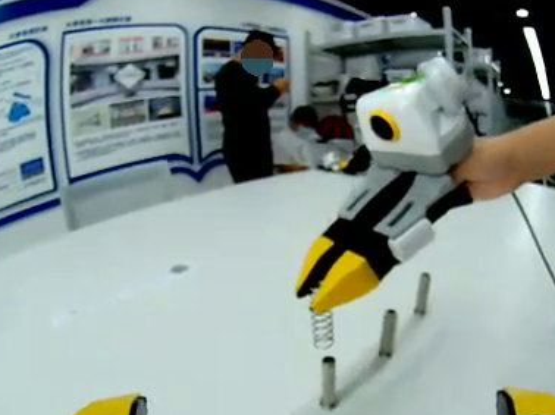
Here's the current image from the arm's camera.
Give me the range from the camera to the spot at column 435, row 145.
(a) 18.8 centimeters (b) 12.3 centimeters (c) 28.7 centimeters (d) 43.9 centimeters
a
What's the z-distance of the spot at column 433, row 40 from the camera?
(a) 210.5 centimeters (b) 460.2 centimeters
a
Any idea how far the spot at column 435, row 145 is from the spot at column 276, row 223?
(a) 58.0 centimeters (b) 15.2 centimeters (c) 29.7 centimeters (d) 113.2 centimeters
a
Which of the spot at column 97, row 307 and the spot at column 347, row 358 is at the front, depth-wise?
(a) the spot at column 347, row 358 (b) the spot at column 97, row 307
a
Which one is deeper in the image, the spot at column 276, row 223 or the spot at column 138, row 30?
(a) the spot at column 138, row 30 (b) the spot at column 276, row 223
a
